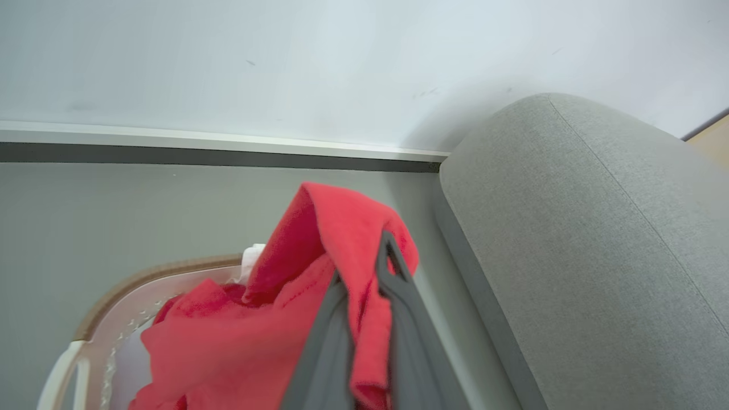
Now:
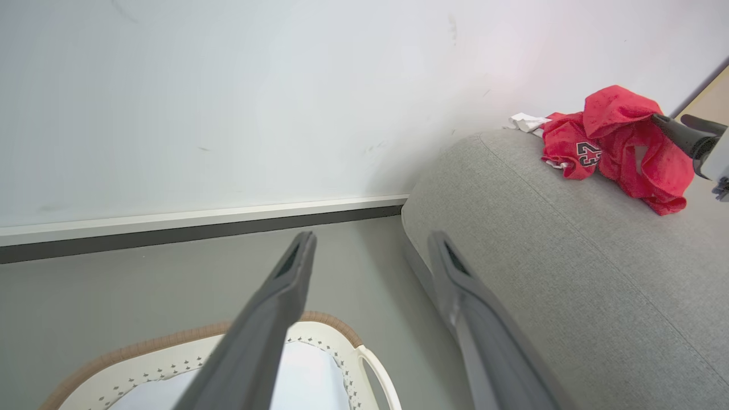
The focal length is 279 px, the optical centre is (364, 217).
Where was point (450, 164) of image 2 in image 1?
[510, 123]
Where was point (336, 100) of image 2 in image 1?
[403, 30]
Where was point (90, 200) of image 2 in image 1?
[124, 104]
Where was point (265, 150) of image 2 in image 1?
[316, 77]
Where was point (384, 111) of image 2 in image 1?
[448, 52]
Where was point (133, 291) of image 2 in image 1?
[164, 209]
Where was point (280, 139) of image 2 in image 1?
[334, 66]
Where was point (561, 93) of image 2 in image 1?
[628, 68]
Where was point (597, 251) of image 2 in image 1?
[657, 236]
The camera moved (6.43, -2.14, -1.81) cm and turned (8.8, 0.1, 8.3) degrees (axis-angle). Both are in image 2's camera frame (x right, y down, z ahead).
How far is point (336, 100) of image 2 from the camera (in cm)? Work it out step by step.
Same point in image 1: (403, 30)
Lens distortion: small
Corrected for the turn = (403, 30) rotated by (-8.8, -0.1, -8.3) degrees = (377, 83)
Disparity in x = 377 - 336 = 41 px
Pixels from centre = 377 - 364 = 13 px
Depth = (focal length · move right - pixels from centre · move ahead) / disparity = (279 · 6.43 - 13 · (-1.81)) / 41 = (1793.97 - (-23.53)) / 41 = 1817.5 / 41 = 44.3 cm
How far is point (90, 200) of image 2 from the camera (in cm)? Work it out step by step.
Same point in image 1: (124, 104)
Lens distortion: too large to triangulate
Estimated depth ≈ 38.2 cm
